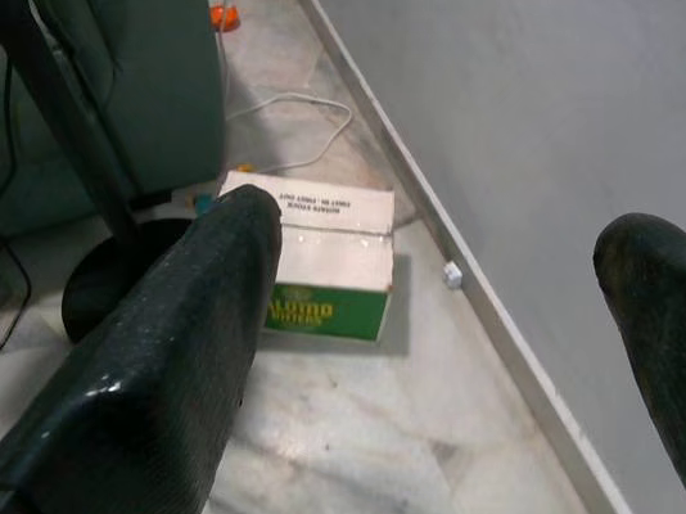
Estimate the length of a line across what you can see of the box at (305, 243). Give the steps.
Real size ≈ 24.0 cm
Endpoints: (296, 330), (313, 182)
Apparent size = √((313 - 296)² + (330 - 182)²) = 149 px
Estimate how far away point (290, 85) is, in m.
1.231
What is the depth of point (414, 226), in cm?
101.0
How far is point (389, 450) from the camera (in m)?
0.777
